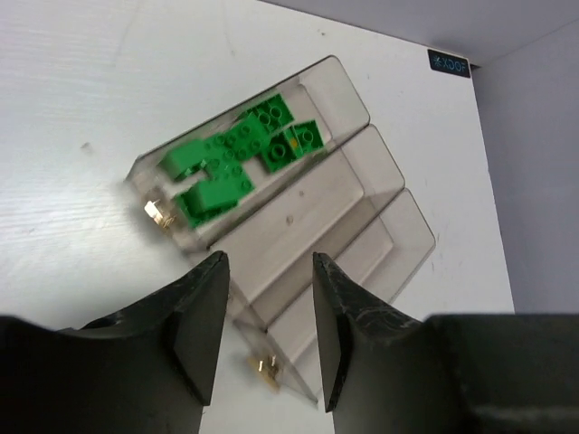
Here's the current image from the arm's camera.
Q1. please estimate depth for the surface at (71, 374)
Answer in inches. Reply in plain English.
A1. From the lens, the surface at (71, 374) is about 1.8 inches away.

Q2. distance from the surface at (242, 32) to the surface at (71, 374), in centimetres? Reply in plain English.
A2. The segment joining the surface at (242, 32) and the surface at (71, 374) has a length of 39.1 centimetres.

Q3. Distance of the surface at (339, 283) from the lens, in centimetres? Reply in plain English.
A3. From the lens, the surface at (339, 283) is about 10.6 centimetres away.

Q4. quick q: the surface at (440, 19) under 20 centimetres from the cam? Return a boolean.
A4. false

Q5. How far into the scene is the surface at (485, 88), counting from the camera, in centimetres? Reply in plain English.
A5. In camera coordinates, the surface at (485, 88) has a depth of 63.7 centimetres.

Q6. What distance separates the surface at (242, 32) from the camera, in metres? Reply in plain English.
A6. The depth of the surface at (242, 32) is 0.369 metres.

